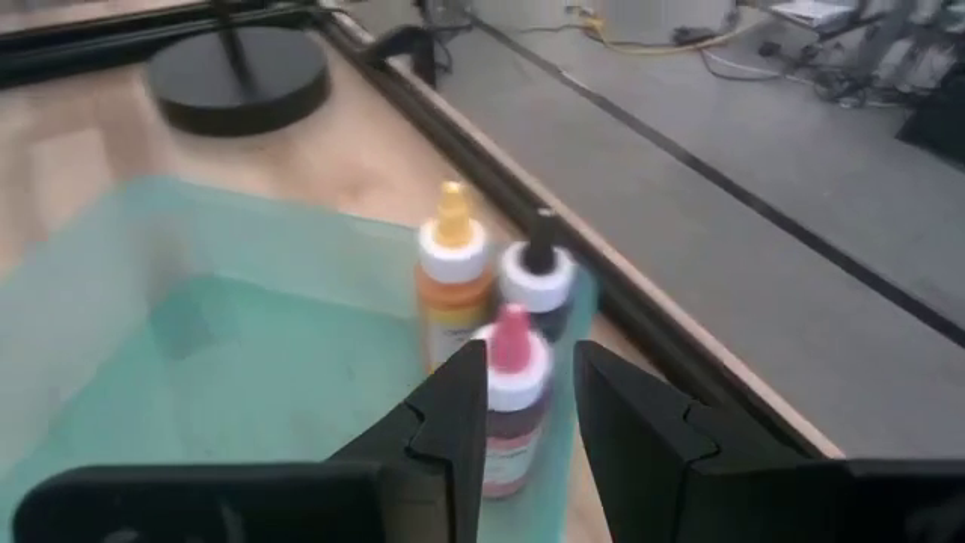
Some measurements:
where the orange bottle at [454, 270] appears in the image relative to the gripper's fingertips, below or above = above
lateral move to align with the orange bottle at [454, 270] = 2.2 centimetres left
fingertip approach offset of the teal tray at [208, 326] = 15.2 centimetres
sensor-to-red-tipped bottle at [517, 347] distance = 15.0 centimetres
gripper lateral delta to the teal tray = 16.7 centimetres left
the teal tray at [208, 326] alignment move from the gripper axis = 16.7 centimetres left, then 6.9 centimetres down
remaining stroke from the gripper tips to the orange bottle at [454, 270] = 8.5 centimetres
